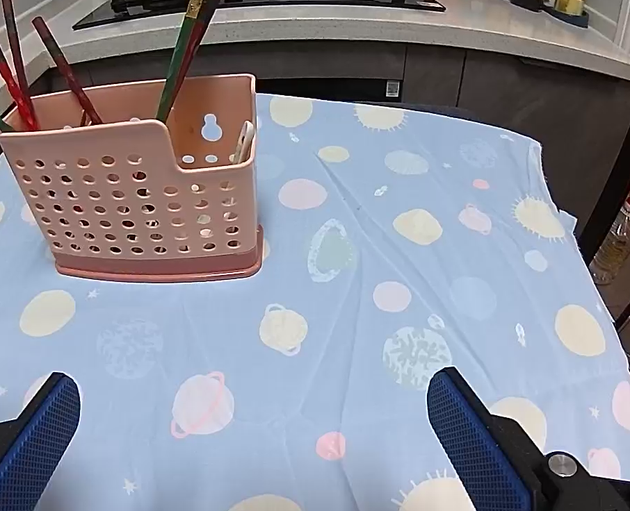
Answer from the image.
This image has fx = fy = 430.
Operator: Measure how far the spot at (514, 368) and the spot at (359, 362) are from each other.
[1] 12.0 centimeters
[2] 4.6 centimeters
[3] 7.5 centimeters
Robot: [1] 12.0 centimeters
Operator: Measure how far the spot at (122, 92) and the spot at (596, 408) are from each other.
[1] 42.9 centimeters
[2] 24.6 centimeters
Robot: [1] 42.9 centimeters
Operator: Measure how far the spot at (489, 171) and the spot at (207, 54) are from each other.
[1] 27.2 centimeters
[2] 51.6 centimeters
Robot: [2] 51.6 centimeters
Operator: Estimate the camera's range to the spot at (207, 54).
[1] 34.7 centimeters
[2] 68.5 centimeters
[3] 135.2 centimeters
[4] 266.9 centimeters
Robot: [2] 68.5 centimeters
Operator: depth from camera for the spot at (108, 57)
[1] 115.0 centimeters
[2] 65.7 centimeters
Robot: [2] 65.7 centimeters
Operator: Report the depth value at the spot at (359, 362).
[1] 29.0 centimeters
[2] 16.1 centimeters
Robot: [1] 29.0 centimeters
